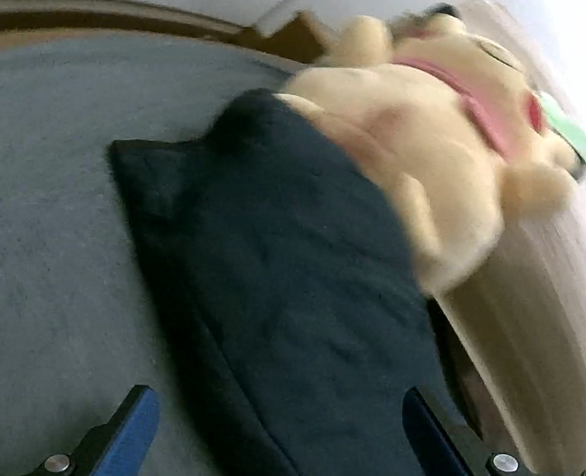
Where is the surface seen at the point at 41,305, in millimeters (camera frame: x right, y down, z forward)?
(-87, 20, 101)

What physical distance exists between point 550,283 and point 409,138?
1.267 feet

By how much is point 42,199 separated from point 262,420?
0.411ft

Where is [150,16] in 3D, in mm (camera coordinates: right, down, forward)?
(-492, -820, 1038)

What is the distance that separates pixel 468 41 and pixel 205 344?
36.2 cm

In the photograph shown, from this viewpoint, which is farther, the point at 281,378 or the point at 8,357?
the point at 281,378

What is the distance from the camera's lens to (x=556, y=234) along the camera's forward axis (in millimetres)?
422

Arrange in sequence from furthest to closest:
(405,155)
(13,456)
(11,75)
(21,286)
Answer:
(405,155) > (11,75) > (21,286) > (13,456)

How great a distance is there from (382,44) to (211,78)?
0.585ft

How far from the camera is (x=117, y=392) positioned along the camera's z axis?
10.9cm

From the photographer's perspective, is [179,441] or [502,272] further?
[502,272]

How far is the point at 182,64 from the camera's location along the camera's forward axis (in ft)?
0.81

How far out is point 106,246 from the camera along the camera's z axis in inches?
5.25

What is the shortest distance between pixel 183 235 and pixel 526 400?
595 mm

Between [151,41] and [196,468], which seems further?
[151,41]

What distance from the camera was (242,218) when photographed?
0.500 feet

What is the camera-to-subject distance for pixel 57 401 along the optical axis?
3.52 inches

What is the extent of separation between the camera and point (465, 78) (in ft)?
0.93

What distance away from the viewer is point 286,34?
46.80 inches

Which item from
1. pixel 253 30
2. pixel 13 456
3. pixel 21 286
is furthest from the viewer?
pixel 253 30

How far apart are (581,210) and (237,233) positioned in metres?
0.56

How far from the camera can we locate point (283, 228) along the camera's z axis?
15.5 centimetres

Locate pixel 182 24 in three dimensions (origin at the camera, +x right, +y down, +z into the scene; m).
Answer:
(-0.412, -0.852, 1.178)
